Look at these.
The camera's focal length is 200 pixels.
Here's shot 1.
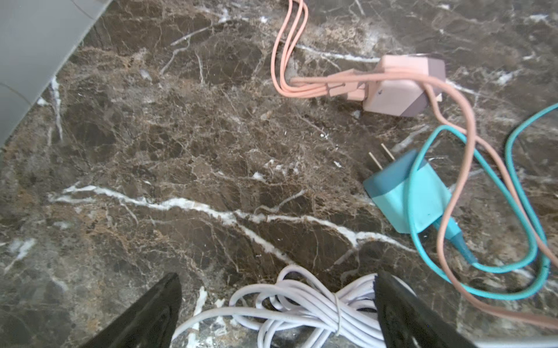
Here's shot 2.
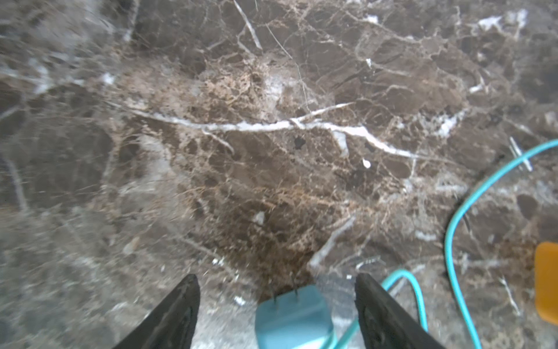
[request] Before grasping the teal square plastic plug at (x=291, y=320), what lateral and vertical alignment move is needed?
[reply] right by 0.9 centimeters, down by 2.4 centimeters
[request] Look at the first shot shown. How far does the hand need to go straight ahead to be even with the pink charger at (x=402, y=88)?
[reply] about 9.6 centimeters
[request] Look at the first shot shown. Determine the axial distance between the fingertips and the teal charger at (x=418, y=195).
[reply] about 5.3 centimeters
